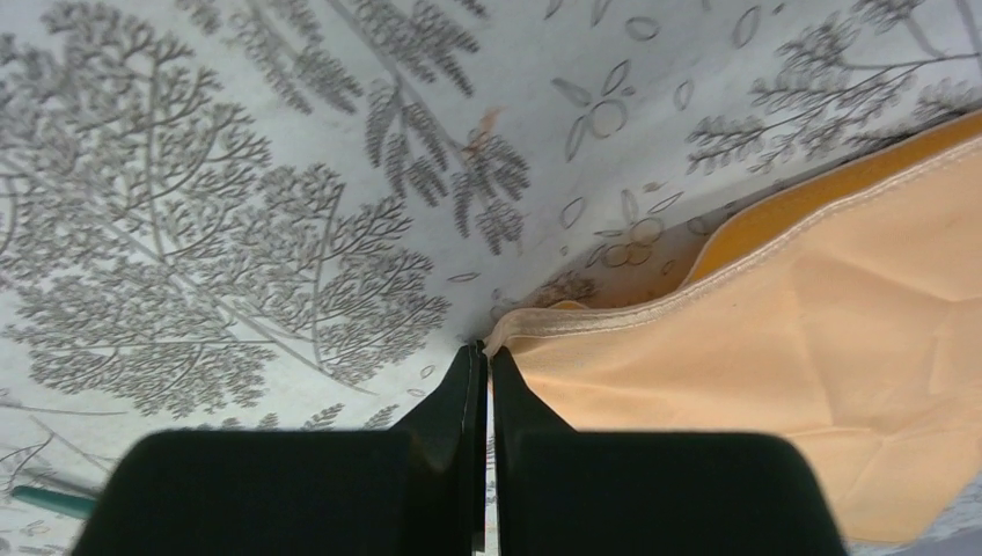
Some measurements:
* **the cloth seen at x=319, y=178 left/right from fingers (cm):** left 3.3
